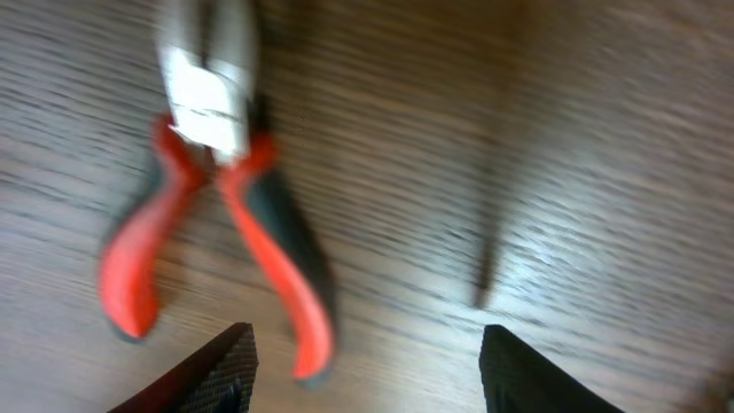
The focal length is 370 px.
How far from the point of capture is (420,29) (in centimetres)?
6.5

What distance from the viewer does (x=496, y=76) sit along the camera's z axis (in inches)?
2.66

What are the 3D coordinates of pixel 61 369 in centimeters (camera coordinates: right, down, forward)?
(-13.2, 7.2, 16.0)

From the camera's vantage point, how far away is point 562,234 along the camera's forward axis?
85 mm

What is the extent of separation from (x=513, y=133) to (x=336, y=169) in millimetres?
38

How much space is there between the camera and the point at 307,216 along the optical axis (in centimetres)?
9.2

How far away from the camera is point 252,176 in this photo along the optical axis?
76 millimetres

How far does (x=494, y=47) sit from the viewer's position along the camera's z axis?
6.5 cm

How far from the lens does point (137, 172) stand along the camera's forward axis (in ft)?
0.30

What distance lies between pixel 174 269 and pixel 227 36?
75 millimetres

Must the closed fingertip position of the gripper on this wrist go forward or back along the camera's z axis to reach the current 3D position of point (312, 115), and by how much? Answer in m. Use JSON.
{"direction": "back", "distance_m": 0.018}

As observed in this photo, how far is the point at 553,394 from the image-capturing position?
6.0 cm

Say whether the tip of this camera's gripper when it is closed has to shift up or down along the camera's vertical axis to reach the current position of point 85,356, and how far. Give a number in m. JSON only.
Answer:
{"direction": "down", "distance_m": 0.027}

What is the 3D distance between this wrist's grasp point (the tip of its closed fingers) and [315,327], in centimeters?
1.3

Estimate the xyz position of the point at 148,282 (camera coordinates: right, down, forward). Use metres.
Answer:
(-0.063, 0.023, 0.109)

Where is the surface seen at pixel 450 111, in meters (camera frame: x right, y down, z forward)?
(0.017, -0.018, 0.072)

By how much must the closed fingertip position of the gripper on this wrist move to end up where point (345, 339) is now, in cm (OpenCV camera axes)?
(-0.5, 0.8, 2.3)

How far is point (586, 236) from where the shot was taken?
84mm

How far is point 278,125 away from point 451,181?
0.04 meters

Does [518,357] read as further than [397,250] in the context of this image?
No

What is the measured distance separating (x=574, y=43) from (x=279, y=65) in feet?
0.17

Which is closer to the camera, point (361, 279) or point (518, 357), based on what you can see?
point (518, 357)

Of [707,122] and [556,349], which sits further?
[556,349]

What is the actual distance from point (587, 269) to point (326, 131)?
0.229ft

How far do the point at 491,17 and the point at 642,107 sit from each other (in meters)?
0.03
